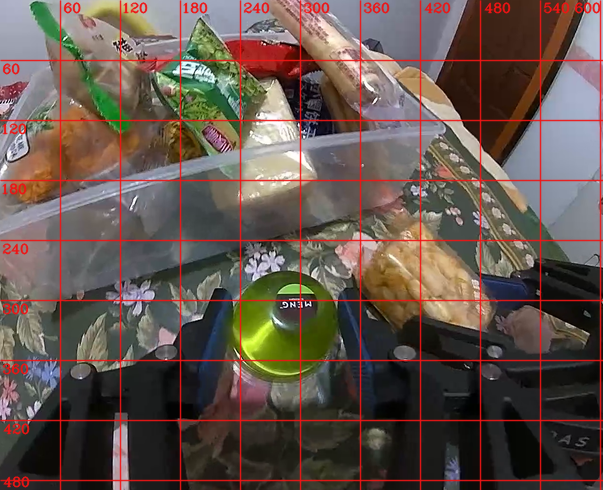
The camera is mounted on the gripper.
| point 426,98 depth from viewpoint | 35 centimeters |
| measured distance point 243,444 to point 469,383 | 9 centimeters |
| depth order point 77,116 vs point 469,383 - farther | point 77,116 |
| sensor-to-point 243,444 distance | 11 centimeters |
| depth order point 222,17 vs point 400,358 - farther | point 222,17 |
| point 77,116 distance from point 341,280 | 16 centimeters |
